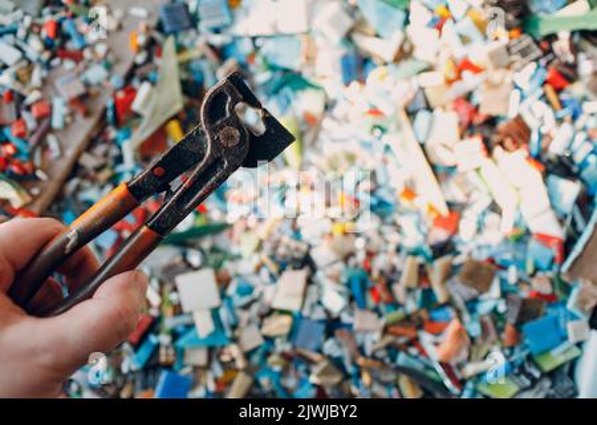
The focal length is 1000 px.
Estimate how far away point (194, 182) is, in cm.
61.7
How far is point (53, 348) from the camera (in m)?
0.56
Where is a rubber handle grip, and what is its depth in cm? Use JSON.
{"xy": [109, 270], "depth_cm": 60.2}
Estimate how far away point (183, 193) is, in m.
0.61
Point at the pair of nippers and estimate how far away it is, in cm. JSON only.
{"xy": [181, 160], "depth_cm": 62.7}
